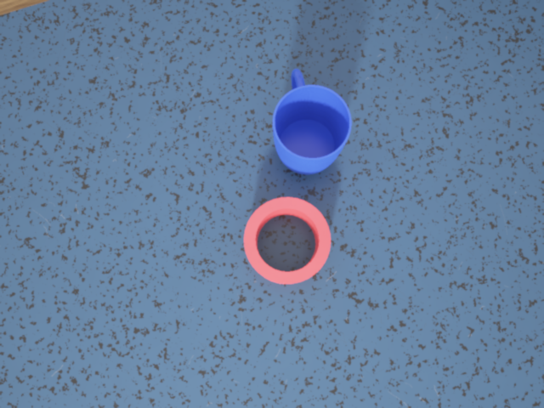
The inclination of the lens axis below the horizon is 80 deg.
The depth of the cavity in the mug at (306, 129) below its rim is 4 inches.
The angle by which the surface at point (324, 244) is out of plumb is 90 deg.
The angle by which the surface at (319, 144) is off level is 0 deg.
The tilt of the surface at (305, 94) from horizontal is 89 deg.
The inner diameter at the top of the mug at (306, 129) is 3 inches.
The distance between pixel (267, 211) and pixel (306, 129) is 5 inches.
